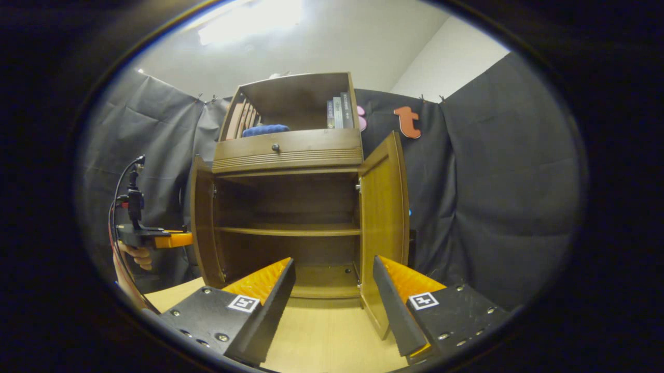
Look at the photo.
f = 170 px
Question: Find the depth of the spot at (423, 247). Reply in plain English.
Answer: Judging by eye, the spot at (423, 247) is 34.4 inches from the camera.

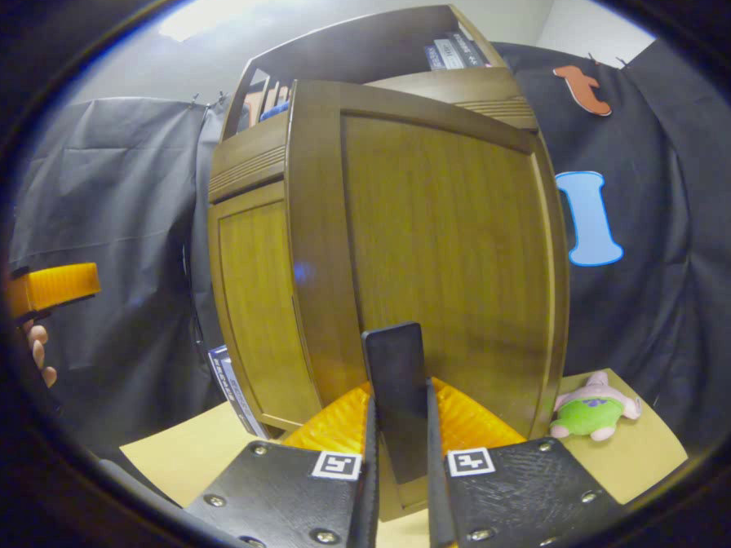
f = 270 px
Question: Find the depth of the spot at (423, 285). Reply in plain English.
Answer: Judging by eye, the spot at (423, 285) is 6.8 inches from the camera.

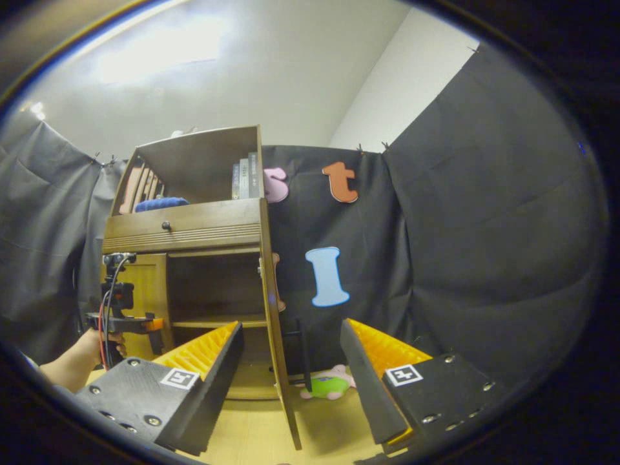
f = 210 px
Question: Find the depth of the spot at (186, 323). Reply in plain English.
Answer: Judging by eye, the spot at (186, 323) is 17.1 inches from the camera.

